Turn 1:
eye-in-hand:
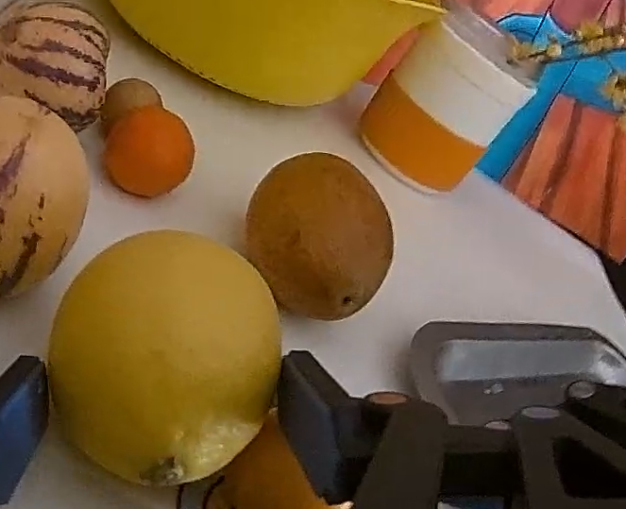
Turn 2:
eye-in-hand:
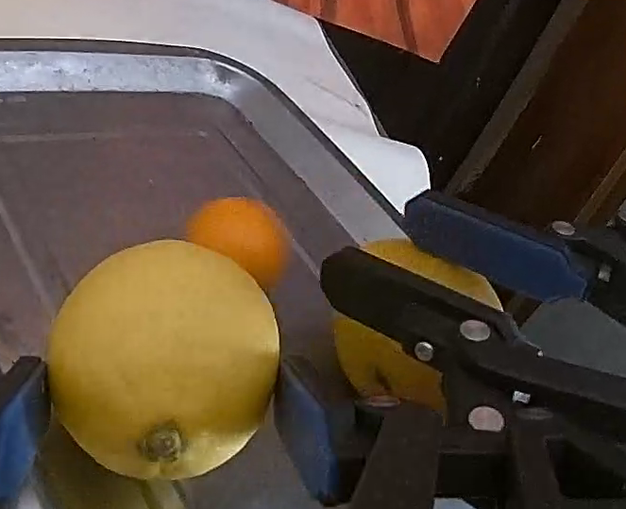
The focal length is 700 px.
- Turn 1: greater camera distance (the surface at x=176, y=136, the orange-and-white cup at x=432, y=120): the orange-and-white cup at x=432, y=120
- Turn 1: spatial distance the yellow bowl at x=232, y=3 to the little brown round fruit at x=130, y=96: 80 mm
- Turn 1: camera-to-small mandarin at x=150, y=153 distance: 240 mm
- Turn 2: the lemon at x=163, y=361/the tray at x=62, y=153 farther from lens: the tray
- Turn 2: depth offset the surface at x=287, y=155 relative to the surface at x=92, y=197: 82 mm
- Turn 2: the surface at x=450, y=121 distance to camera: 1058 mm
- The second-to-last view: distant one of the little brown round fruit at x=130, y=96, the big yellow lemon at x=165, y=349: the little brown round fruit
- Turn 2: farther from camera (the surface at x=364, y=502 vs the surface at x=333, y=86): the surface at x=333, y=86
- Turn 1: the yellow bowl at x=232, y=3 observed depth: 306 mm
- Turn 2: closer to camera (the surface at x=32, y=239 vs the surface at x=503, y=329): the surface at x=503, y=329
